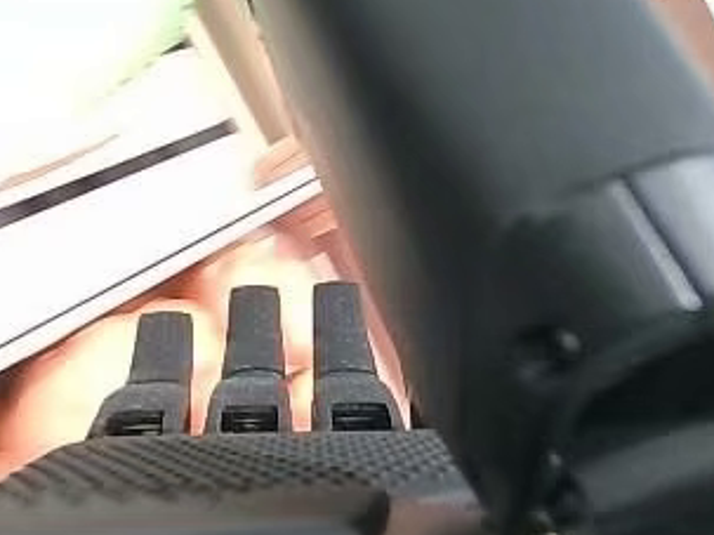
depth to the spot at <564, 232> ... 0.053 meters.
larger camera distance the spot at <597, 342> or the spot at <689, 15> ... The spot at <689, 15>.
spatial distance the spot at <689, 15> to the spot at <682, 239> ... 0.387 meters.
